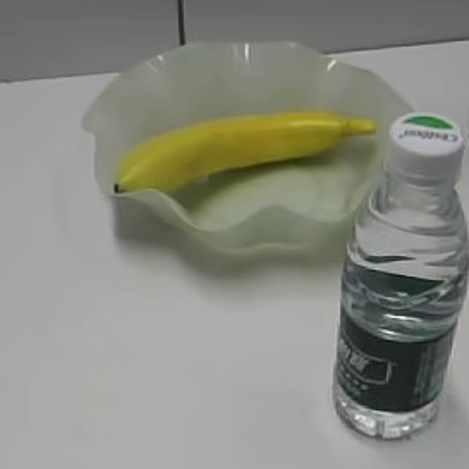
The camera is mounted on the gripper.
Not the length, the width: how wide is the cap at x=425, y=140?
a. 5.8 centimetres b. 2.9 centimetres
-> b
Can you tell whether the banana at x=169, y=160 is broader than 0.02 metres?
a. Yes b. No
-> a
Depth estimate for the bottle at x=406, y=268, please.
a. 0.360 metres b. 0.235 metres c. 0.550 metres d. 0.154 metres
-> a
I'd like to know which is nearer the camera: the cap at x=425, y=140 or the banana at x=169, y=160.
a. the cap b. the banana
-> a
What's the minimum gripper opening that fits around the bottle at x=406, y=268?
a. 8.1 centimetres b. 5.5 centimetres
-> b
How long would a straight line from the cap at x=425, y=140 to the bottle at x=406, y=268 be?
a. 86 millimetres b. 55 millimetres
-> b
